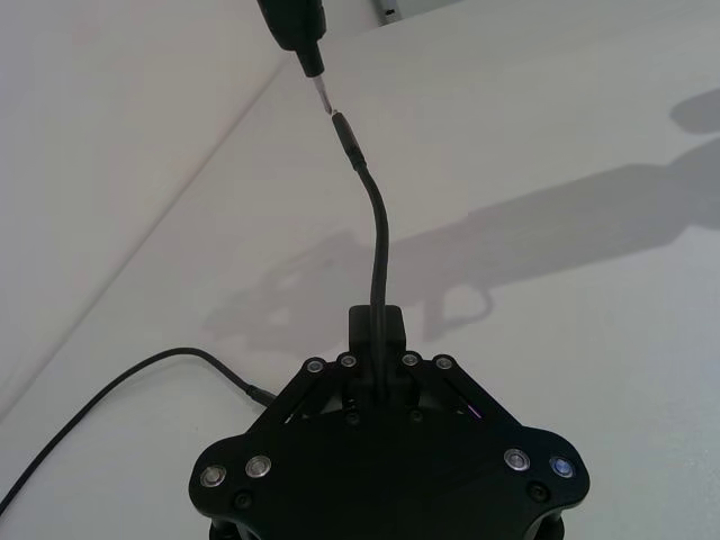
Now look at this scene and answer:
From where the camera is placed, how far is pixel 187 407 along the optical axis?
0.963 ft

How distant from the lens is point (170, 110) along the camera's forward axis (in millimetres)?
538

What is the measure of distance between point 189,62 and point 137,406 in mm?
451

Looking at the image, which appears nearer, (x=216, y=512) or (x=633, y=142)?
(x=216, y=512)

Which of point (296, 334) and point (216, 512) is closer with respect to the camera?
point (216, 512)

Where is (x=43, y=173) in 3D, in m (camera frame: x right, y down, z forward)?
(-0.291, -0.091, 0.404)

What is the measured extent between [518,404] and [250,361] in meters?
0.173

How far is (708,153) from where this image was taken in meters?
0.304

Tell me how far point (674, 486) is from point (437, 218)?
0.217 meters

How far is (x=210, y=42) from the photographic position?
60.2cm

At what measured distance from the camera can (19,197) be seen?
386 millimetres

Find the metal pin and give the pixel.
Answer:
(323, 95)

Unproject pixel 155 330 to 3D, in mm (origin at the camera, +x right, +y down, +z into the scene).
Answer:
(-166, 48, 359)

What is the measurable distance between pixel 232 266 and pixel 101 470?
180mm

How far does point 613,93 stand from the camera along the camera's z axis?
15.34 inches

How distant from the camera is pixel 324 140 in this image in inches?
20.37

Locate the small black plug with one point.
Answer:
(349, 138)

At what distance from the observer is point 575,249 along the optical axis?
0.914 ft

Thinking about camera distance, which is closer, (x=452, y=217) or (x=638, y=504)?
(x=638, y=504)
